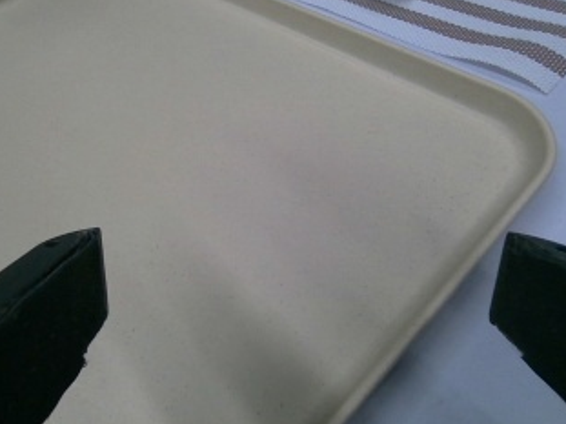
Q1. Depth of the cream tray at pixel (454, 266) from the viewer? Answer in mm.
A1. 141 millimeters

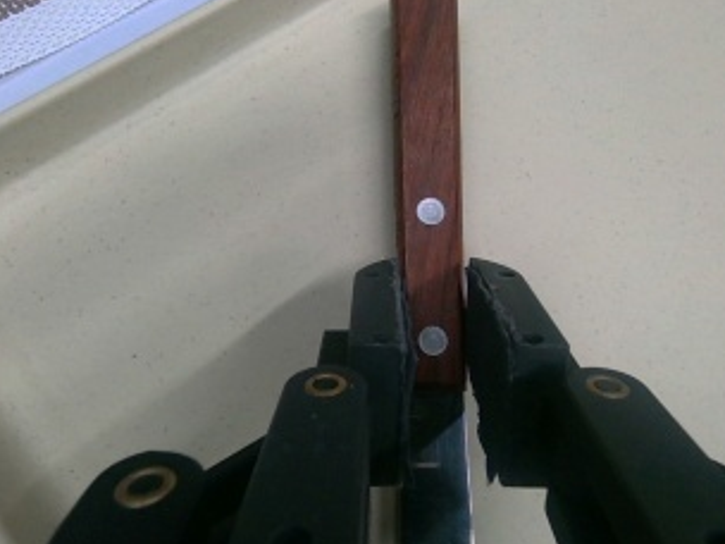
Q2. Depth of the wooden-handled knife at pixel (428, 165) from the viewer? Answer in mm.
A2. 95 millimeters

